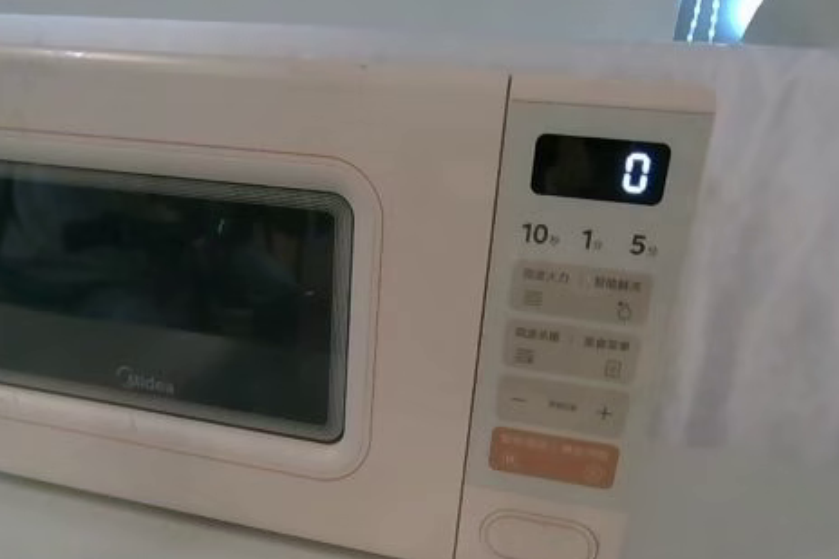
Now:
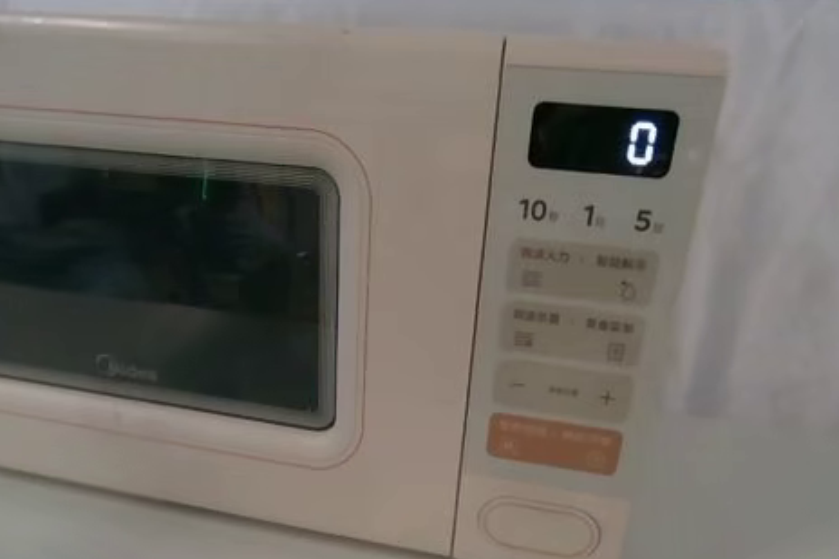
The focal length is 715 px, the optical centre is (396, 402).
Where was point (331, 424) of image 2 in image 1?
[340, 437]
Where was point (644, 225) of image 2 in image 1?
[639, 249]
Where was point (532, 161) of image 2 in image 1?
[534, 188]
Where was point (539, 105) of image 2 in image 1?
[542, 137]
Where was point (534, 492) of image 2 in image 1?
[534, 506]
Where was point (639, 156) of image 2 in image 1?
[633, 185]
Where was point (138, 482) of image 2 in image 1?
[151, 492]
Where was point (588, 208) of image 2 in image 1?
[587, 233]
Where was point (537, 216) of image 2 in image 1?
[539, 239]
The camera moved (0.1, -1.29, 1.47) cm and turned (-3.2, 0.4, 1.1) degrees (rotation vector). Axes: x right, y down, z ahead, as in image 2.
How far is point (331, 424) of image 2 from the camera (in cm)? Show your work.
Match in image 1: (340, 437)
Lens distortion: small
Corrected for the turn = (340, 437) rotated by (3.2, -0.4, -1.1) degrees = (335, 398)
Parallax in y = 398 - 424 = -26 px
Pixels from centre = 398 - 402 = -4 px
Depth = (focal length × move down - pixels from centre × move ahead) / parallax = (715 × (-1.29) - (-4) × 1.47) / (-26) = (-922.35 - (-5.88)) / (-26) = -916.47 / (-26) = 35.2 cm
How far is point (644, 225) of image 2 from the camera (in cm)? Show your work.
Match in image 1: (639, 249)
Lens distortion: small
Corrected for the turn = (639, 249) rotated by (3.2, -0.4, -1.1) degrees = (633, 202)
Parallax in y = 202 - 225 = -23 px
Pixels from centre = 202 - 402 = -200 px
Depth = (focal length × move down - pixels from centre × move ahead) / parallax = (715 × (-1.29) - (-200) × 1.47) / (-23) = (-922.35 - (-294)) / (-23) = -628.35 / (-23) = 27.3 cm
